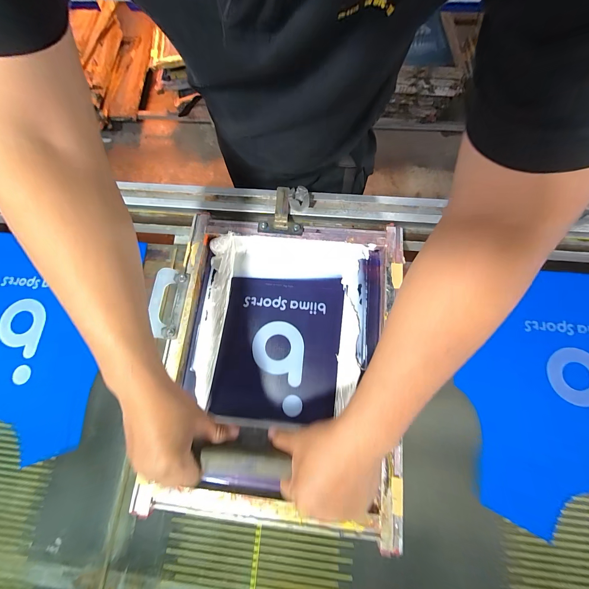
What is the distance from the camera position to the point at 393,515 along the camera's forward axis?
1.227 ft

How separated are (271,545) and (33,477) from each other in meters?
0.403

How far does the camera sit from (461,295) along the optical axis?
0.202m

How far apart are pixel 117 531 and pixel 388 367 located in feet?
1.645

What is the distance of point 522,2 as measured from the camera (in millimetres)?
140

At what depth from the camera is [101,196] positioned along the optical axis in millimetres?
238

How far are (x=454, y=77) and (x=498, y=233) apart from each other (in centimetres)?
134.4

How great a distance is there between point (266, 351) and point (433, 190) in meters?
1.372

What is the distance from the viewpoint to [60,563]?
400 millimetres

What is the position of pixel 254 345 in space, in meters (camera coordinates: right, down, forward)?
(-0.072, 0.090, 0.466)

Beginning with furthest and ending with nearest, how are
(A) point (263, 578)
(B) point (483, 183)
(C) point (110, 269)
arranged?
(A) point (263, 578), (C) point (110, 269), (B) point (483, 183)

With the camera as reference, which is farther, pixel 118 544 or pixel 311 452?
pixel 118 544

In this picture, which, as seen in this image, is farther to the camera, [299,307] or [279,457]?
[299,307]

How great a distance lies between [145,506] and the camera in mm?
391

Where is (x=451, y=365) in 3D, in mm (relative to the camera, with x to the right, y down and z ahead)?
(133, 61, 223)

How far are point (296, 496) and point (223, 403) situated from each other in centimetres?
20.7

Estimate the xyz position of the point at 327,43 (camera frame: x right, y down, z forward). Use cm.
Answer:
(2.6, -20.2, 21.1)

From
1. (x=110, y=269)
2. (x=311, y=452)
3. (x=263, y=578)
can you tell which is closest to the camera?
(x=110, y=269)

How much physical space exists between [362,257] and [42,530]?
68.4 centimetres

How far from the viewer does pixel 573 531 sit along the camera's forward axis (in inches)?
15.35

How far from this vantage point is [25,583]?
0.395 meters

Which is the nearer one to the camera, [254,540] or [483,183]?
[483,183]

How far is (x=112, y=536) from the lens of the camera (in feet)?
1.335
